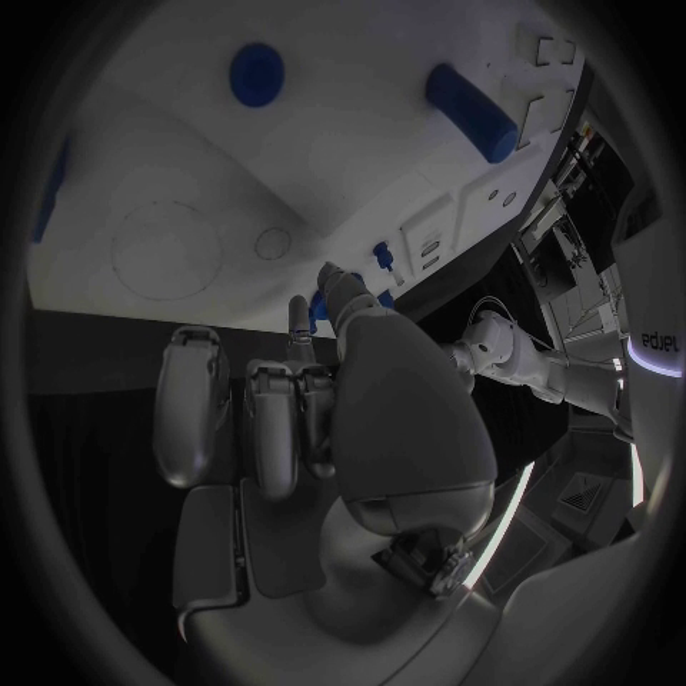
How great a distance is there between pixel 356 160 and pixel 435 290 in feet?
1.24

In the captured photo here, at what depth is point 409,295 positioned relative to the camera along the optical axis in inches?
13.11

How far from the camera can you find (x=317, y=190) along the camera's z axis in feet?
0.26

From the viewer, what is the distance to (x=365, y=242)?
0.15 m

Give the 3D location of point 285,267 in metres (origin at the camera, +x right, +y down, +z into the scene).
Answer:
(-0.039, -0.043, 0.133)

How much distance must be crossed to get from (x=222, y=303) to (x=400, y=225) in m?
0.15

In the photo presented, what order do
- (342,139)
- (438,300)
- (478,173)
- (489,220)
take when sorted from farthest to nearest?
(438,300) > (489,220) > (478,173) > (342,139)

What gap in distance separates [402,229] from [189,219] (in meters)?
0.15

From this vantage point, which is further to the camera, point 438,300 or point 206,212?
point 438,300

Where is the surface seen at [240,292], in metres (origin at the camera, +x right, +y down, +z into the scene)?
(-0.072, -0.030, 0.130)

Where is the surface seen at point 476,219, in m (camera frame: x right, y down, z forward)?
(0.163, -0.116, 0.174)

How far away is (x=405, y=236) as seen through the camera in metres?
0.16

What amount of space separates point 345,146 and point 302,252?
0.07m

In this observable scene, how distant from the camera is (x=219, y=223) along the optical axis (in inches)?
3.11

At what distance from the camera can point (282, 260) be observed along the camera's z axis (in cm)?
12.6

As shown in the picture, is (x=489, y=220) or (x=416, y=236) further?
(x=489, y=220)

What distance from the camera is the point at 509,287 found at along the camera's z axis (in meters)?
1.06

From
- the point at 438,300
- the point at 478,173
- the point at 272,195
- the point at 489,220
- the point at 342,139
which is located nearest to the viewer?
the point at 342,139

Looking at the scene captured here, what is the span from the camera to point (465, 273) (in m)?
0.38

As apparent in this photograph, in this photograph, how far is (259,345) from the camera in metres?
0.22

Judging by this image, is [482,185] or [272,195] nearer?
[272,195]

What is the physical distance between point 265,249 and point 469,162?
16.2 centimetres

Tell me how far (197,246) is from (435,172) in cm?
15.7
